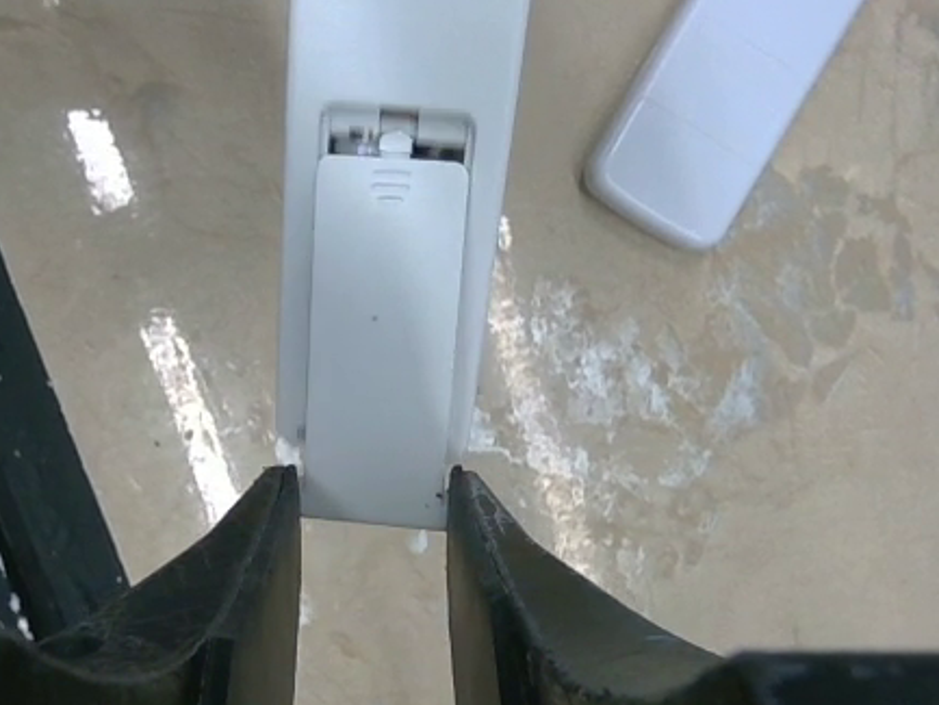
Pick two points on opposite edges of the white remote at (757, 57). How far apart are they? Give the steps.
Actual size ≈ 5.2 cm
Edge pixels: (679, 11), (810, 89)
Size in the image = √((810 - 679)² + (89 - 11)²) = 152 px
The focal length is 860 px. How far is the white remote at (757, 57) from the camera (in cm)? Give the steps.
Distance = focal length × actual size / size in the image = 860 × 5.2 / 152 = 29.4 cm
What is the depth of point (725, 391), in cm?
31.9
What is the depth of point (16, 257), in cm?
30.4
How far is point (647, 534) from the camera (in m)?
0.324
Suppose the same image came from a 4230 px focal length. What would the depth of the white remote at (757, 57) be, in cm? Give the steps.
Distance = focal length × actual size / size in the image = 4230 × 5.2 / 152 = 144.7 cm
